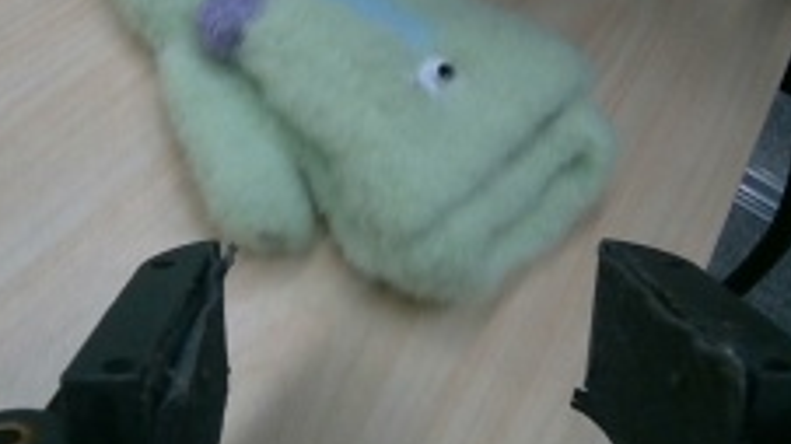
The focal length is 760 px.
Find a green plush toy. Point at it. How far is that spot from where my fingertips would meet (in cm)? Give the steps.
Where the fingertips would meet: pixel (415, 291), depth: about 11.4 cm
Green plush toy: pixel (383, 110), depth: about 13.8 cm
Ahead = object depth - fingertip depth = 13.8 - 11.4 = 2.4 cm
Right of the fingertips: about -0.4 cm
Down from the fingertips: about -3.1 cm
Total distance = sqrt(ahead^2 + right^2 + down^2) = sqrt(2.4^2 + (-0.4)^2 + (-3.1)^2) = 3.9 cm
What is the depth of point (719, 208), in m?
0.186
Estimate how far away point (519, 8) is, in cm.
20.9
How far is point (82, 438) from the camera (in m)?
0.069
